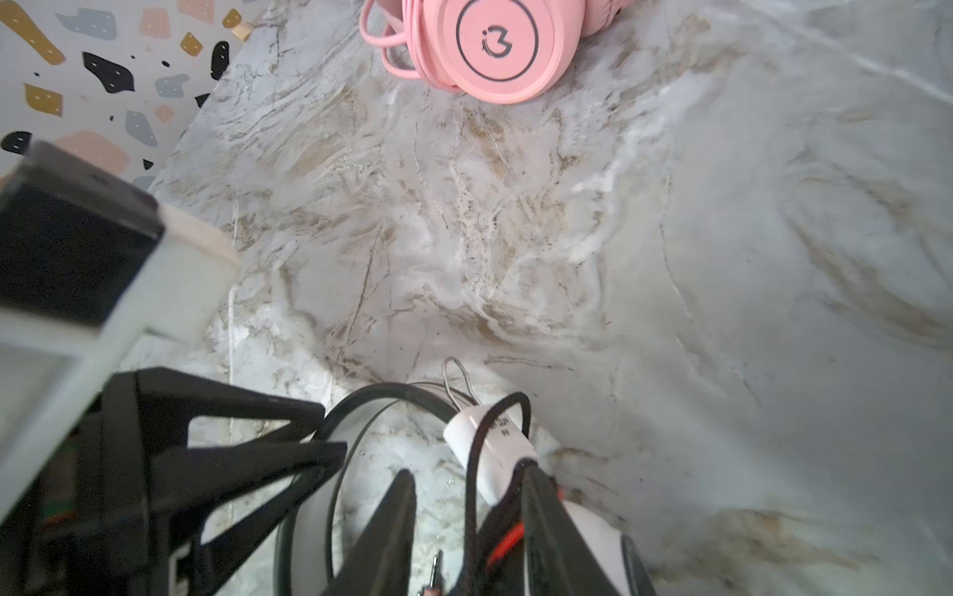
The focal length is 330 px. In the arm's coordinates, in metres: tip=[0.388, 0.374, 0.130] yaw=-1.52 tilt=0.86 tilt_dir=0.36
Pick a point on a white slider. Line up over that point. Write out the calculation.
White slider: at (487, 443)
Spot straight below the gripper: (498, 468)
Offset right in the image ≈ -0.006 m
Offset up in the image ≈ 0.008 m
Image right, in the arm's axes = (cos(yaw), sin(yaw)) = (cos(-1.52), sin(-1.52)) = (0.051, -0.999)
Image up, in the arm's axes = (-sin(yaw), cos(yaw)) = (0.999, 0.051)
Move = offset right × image right + offset up × image up = -0.006 × (0.051, -0.999) + 0.008 × (0.999, 0.051) = (0.008, 0.006) m
New position = tip + move = (0.388, 0.374) + (0.008, 0.006) = (0.396, 0.380) m
Length of the move = √(0.008² + 0.006²) = 0.010 m
Lined up before moving (within 0.02 m)? 0.010 < 0.02, so yes
